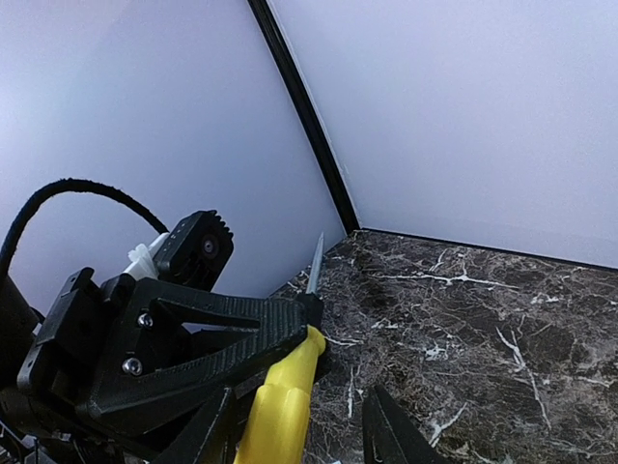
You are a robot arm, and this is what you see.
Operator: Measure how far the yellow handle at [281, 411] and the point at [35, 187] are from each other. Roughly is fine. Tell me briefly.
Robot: Approximately 64cm.
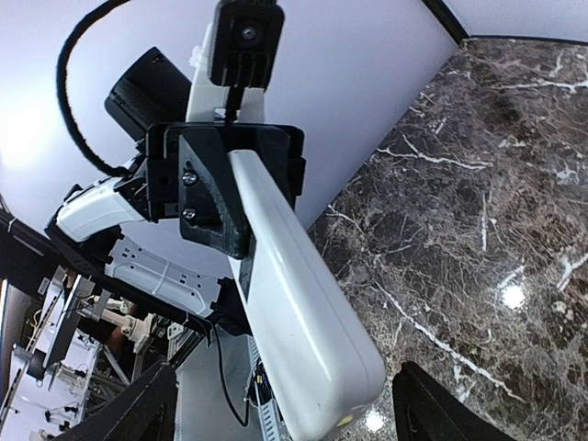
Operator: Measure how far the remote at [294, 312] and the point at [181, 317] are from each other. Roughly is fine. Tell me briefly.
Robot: Approximately 80cm.
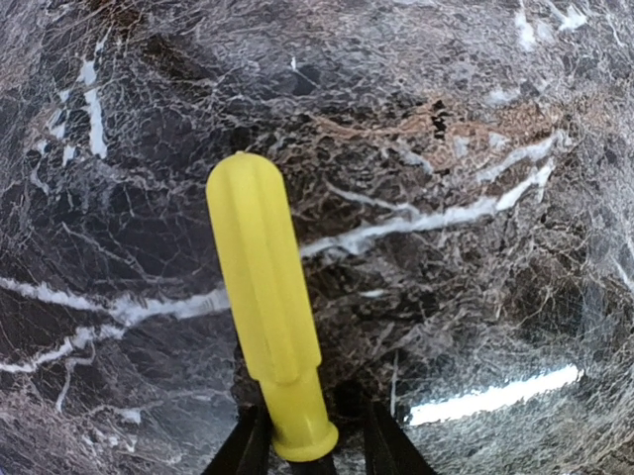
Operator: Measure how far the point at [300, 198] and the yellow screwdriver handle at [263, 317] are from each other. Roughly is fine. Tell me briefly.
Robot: Approximately 3cm.
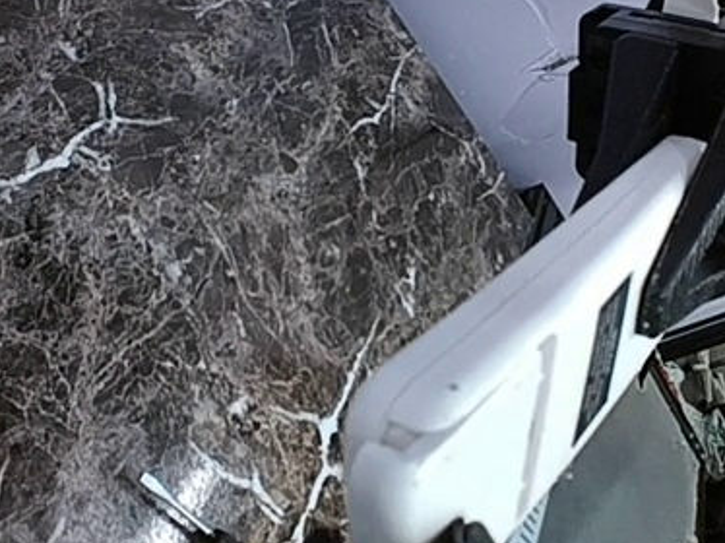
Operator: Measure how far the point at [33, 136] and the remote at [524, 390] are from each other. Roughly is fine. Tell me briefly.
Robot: Approximately 29cm.
